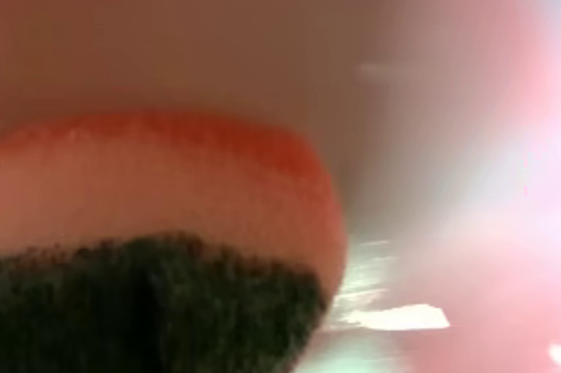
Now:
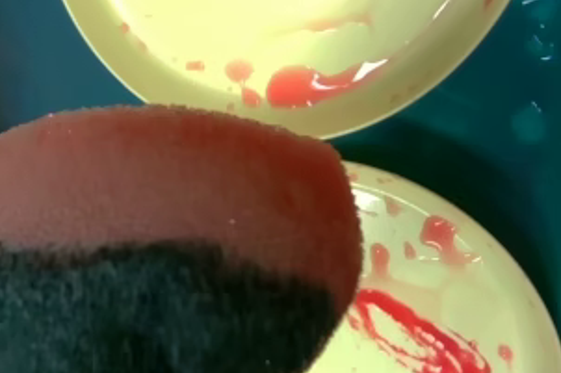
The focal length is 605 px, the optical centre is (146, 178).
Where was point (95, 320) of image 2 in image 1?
moved
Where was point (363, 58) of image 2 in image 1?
out of view
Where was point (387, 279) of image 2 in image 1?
out of view
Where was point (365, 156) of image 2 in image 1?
out of view
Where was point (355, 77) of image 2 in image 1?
out of view
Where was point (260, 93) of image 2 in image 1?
out of view
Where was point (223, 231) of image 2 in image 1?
moved
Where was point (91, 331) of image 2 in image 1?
moved
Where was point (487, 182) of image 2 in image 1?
out of view
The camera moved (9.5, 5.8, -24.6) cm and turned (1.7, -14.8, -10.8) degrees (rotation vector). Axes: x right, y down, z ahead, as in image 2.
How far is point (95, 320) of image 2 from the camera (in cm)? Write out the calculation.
Same point in image 1: it moved, so can't triangulate
Depth ≈ 6.9 cm
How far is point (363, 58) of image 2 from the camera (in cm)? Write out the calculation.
Same point in image 1: out of view, so can't triangulate
Depth ≈ 23.6 cm
